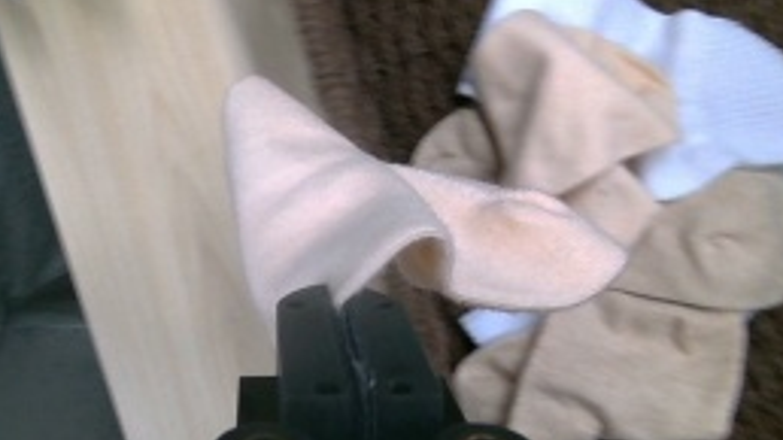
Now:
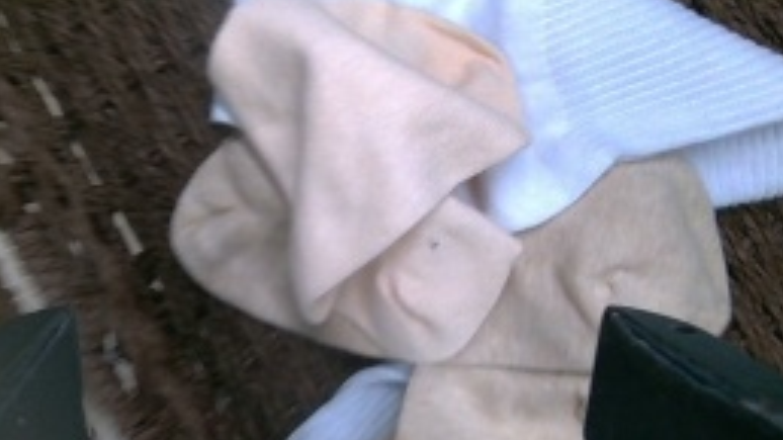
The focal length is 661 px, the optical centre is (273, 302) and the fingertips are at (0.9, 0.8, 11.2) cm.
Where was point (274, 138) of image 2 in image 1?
[505, 109]
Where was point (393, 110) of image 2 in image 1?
[597, 100]
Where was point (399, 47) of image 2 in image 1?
[602, 63]
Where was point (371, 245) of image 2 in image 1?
[567, 181]
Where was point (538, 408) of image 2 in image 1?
[647, 323]
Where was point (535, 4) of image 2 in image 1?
[698, 52]
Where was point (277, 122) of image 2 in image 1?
[510, 99]
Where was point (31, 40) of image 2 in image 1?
[339, 19]
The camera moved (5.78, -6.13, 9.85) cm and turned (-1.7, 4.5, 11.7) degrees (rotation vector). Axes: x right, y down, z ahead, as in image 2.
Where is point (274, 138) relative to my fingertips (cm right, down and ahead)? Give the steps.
Match in image 1: (505, 109)
Lens distortion: small
Corrected for the turn = (505, 109) rotated by (1.7, -4.5, -11.7) degrees = (406, 55)
Shift in x = 406 - 274 = 132 px
Pixels from centre = 406 - 273 = 133 px
Depth = (focal length * move right - pixels from centre * move ahead) / shift = (661 * 5.78 - 133 * 9.85) / 132 = (3820.58 - 1310.05) / 132 = 2510.53 / 132 = 19.0 cm
Right of the camera = (x - centre x) * depth / focal length = (274 - 273) * 19.0 / 661 = 0.0 cm
Down from the camera = (y - centre y) * depth / focal length = (138 - 302) * 19.0 / 661 = -4.7 cm
From the fingertips = (right, down, depth) - fingertips = (0.0, -4.7, 19.0) - (0.9, 0.8, 11.2) = (-0.9, -5.5, 7.8) cm
Between the fingers? no
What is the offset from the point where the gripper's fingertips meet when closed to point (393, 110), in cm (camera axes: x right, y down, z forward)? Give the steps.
Match in image 1: (597, 100)
Lens distortion: small
Corrected for the turn = (597, 100) rotated by (1.7, -4.5, -11.7) degrees = (490, 30)
Shift in x = 490 - 393 = 97 px
Pixels from centre = 490 - 273 = 217 px
Depth = (focal length * move right - pixels from centre * move ahead) / shift = (661 * 5.78 - 217 * 9.85) / 97 = (3820.58 - 2137.45) / 97 = 1683.13 / 97 = 17.4 cm
Right of the camera = (x - centre x) * depth / focal length = (393 - 273) * 17.4 / 661 = 3.2 cm
Down from the camera = (y - centre y) * depth / focal length = (110 - 302) * 17.4 / 661 = -5.1 cm
From the fingertips = (right, down, depth) - fingertips = (3.2, -5.1, 17.4) - (0.9, 0.8, 11.2) = (2.3, -5.9, 6.2) cm
Between the fingers? no
